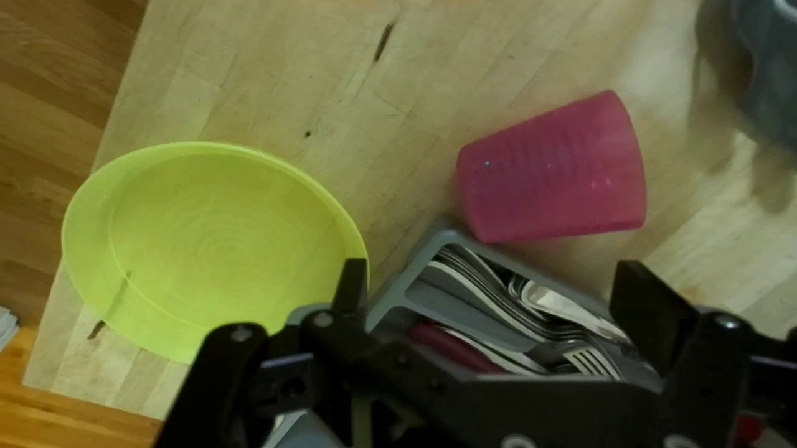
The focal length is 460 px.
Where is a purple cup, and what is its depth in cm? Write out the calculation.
Pixel: (555, 171)
Edge pixels: (464, 212), (641, 153)
Size in the image = sqrt((641 - 464)^2 + (212 - 153)^2) = 187 px
Physical size ≈ 8.6 cm
Distance from the camera = focal length * physical size / size in the image = 460 * 8.6 / 187 = 21.2 cm
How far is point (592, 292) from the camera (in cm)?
35.1
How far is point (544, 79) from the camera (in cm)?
25.5
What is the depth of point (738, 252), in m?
0.337
